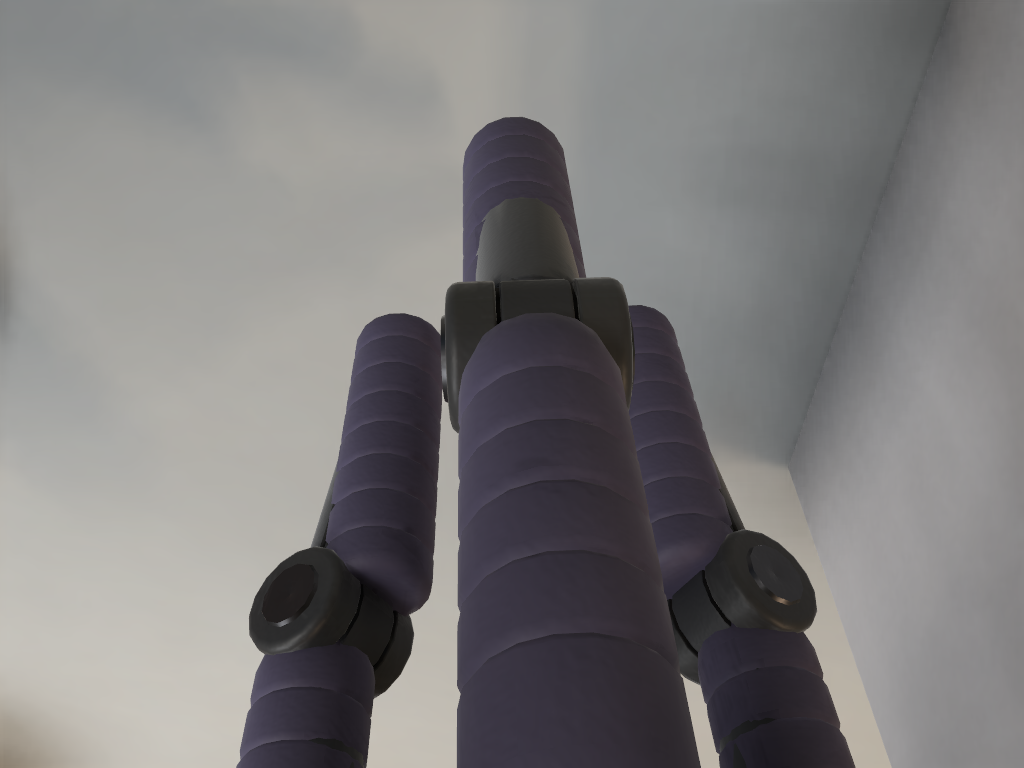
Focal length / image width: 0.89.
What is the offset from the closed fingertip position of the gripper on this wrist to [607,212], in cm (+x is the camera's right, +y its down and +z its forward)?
(1.9, -2.9, 6.1)

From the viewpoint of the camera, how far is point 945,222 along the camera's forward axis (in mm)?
163

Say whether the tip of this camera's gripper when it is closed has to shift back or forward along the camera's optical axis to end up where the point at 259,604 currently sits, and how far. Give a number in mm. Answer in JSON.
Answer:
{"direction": "back", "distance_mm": 22}

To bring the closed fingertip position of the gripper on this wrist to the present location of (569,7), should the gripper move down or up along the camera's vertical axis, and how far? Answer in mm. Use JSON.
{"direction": "up", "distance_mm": 61}

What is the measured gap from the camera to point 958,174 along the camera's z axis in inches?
6.28

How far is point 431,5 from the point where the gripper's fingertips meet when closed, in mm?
72

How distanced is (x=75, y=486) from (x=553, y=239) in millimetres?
194

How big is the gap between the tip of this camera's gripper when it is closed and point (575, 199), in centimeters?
6.8

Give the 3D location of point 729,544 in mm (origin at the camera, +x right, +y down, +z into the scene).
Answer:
(26, 19, 109)

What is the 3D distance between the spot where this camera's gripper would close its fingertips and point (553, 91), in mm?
67

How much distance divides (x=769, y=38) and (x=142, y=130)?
0.122 metres

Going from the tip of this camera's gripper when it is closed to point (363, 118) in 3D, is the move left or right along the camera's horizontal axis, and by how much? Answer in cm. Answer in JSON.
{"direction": "left", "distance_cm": 3.0}

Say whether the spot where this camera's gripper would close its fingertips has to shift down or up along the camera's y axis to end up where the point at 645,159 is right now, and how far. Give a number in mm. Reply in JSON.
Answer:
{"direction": "up", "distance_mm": 38}

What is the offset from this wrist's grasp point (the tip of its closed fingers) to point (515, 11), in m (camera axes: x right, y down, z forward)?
(0.000, -0.061, 0.035)

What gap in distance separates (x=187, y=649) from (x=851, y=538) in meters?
0.204

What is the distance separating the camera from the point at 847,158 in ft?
0.608

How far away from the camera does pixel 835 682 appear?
0.304 metres

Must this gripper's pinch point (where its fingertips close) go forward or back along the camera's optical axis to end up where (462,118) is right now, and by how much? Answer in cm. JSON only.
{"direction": "forward", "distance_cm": 4.8}

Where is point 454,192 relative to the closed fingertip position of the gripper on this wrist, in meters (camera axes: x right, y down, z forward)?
(-0.013, -0.033, 0.058)

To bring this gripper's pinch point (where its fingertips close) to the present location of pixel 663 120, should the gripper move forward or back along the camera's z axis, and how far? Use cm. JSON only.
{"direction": "forward", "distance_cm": 4.9}
